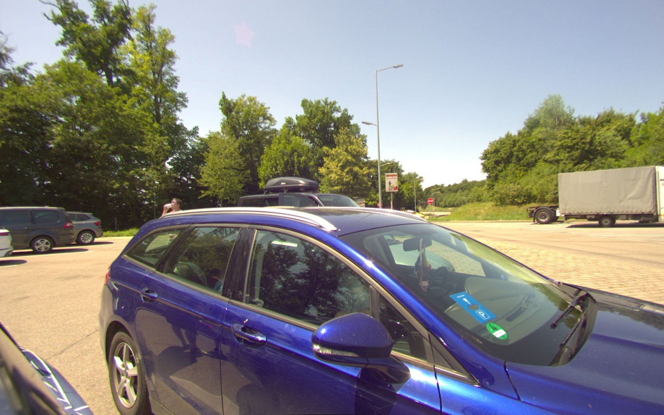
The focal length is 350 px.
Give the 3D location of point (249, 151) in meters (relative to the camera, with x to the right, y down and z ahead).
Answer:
(-11.10, -7.70, 49.85)

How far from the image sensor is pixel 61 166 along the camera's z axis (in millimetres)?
23747

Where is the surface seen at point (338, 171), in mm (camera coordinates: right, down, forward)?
(796, -2313, 23770)

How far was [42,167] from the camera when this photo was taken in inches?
1036

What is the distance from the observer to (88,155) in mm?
28603

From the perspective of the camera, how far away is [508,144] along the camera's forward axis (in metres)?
45.9

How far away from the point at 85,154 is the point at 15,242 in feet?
64.9

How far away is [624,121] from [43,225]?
170 ft

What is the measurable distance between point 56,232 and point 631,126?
167 ft

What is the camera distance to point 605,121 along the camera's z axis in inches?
1587

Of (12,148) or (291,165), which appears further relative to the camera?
(291,165)

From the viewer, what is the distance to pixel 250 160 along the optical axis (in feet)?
180

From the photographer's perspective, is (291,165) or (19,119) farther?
(291,165)

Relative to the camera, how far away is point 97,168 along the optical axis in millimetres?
27129

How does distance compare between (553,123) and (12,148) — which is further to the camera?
(553,123)

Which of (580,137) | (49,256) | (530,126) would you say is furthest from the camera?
(530,126)

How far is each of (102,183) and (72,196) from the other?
147 inches

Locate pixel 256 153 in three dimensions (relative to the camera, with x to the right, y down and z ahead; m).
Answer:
(-9.95, -7.18, 48.56)

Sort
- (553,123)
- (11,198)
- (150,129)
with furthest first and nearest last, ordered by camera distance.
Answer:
(553,123) > (150,129) > (11,198)

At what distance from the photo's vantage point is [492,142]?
165ft

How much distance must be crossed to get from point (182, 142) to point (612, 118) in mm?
50835

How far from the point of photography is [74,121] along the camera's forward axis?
25.6 metres

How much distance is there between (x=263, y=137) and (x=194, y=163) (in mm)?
17941
